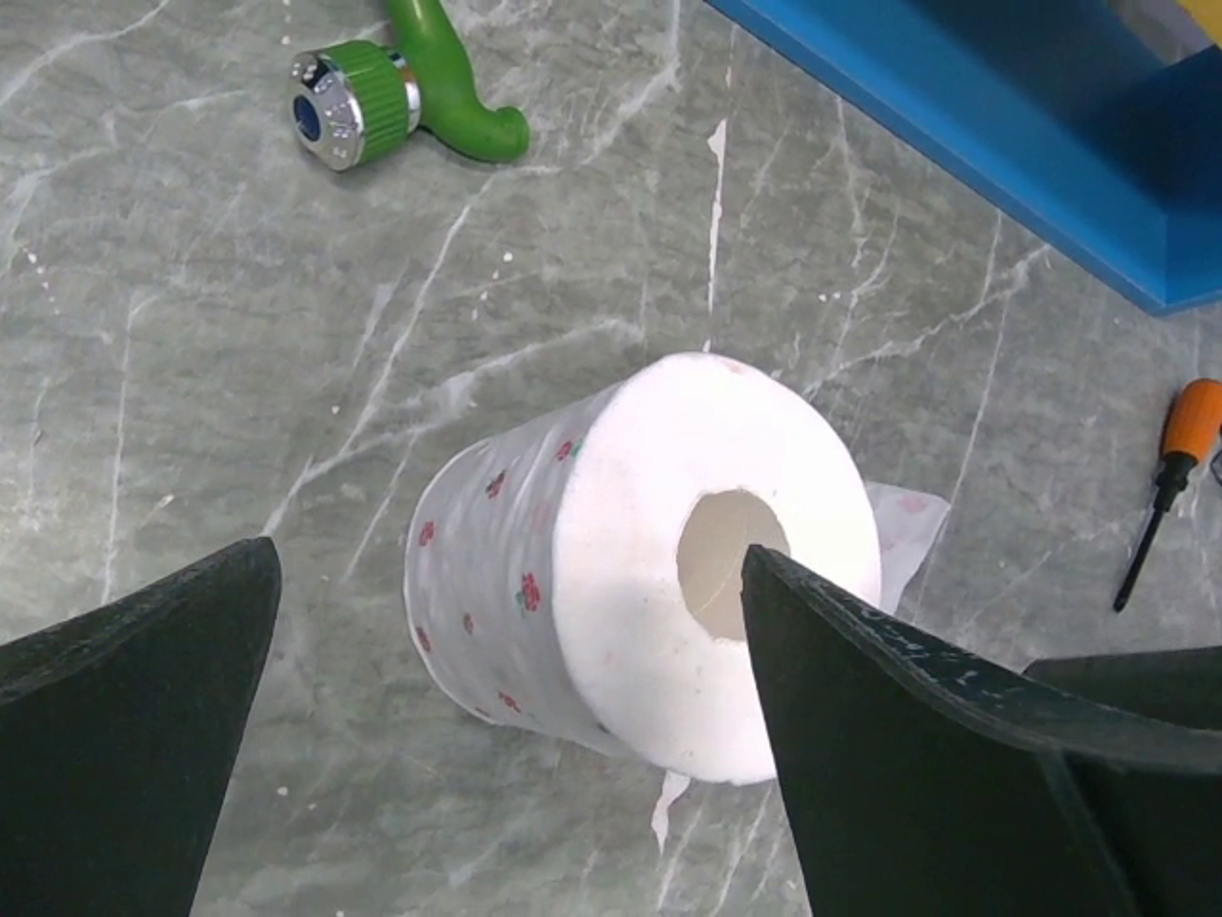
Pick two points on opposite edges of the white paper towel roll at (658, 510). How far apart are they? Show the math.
Physical size ≈ 10.4 cm
Endpoints: (594, 748), (701, 353)
Size in pixels = √((701 − 594)² + (748 − 353)²) = 409 px
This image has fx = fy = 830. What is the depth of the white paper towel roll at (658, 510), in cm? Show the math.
Distance = focal length × physical size ÷ size in pixels = 830 × 10.4 ÷ 409 = 21.1 cm
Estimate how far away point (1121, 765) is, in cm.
5.4
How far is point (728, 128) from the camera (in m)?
0.40
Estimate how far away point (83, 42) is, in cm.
26.5
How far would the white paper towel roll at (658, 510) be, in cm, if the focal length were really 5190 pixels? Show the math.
Distance = focal length × physical size ÷ size in pixels = 5190 × 10.4 ÷ 409 = 132.0 cm
